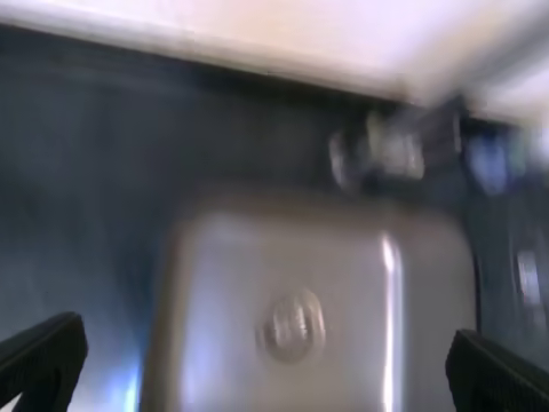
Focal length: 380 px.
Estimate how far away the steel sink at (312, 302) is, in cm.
49.4
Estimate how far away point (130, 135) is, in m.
0.438
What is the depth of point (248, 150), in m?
0.459
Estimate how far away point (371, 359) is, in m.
0.462
